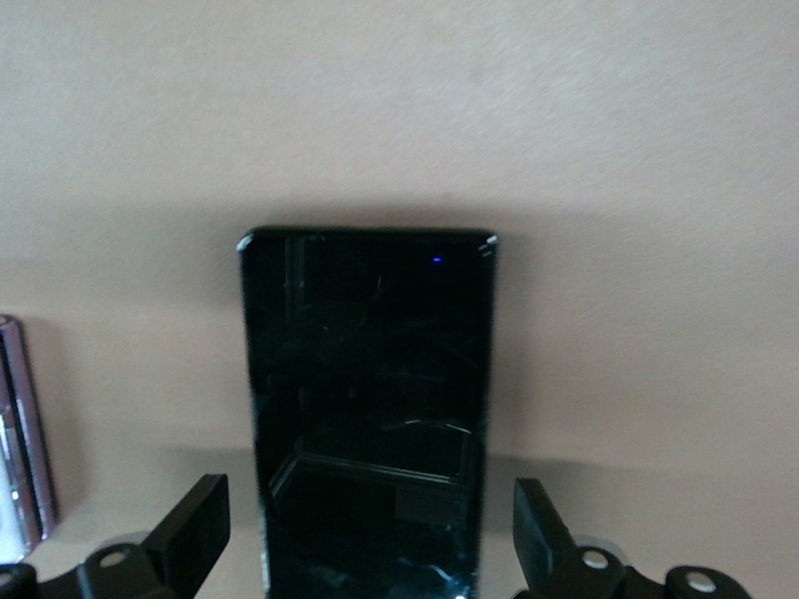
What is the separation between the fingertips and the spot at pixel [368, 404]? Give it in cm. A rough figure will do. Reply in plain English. Distance from the fingertips to the spot at pixel [368, 404]: 4 centimeters.
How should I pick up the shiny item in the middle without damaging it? Grip it gently by its side edges and avoid pressing on or scratching the glossy face.
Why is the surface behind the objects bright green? It isn't green; it's beige.
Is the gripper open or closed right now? It's open.
